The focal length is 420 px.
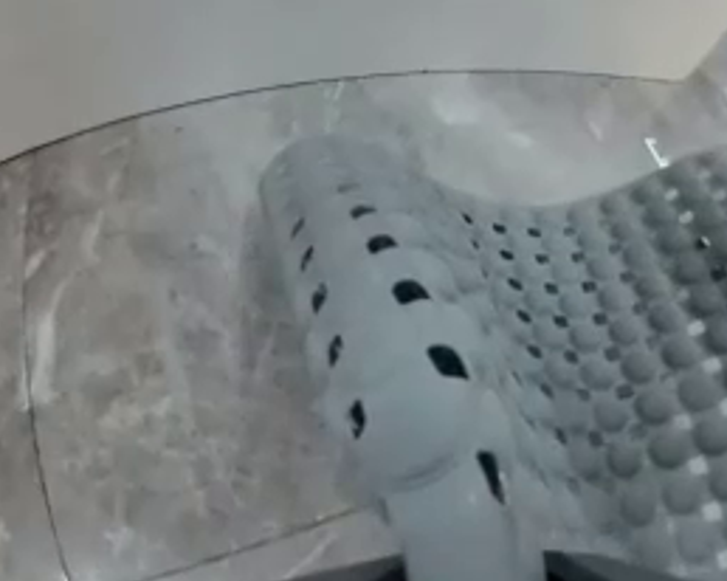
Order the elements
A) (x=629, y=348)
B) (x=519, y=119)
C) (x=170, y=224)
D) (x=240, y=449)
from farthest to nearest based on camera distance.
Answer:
(x=519, y=119), (x=170, y=224), (x=240, y=449), (x=629, y=348)

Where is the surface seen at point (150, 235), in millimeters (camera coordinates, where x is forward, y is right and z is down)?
(312, -153, -41)

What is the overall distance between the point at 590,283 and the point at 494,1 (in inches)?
10.35

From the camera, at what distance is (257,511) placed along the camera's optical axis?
0.785 ft

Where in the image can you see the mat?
[446, 475]

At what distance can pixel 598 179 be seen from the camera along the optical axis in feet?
1.144

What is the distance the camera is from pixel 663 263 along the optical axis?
0.756 feet

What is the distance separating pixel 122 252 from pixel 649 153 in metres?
0.477

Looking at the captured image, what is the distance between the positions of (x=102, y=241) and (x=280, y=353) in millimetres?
161

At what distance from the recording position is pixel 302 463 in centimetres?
25.0

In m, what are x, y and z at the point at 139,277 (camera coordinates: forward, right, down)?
(0.299, -0.155, -0.011)

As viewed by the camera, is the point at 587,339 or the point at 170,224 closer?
the point at 587,339

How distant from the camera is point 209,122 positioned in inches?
13.96

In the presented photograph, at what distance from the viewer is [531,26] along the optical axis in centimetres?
35.5

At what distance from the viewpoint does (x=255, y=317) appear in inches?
11.34

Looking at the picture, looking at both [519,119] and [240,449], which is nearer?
[240,449]

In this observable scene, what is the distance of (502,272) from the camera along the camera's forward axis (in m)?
0.269

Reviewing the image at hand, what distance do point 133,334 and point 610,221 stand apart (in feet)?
1.105
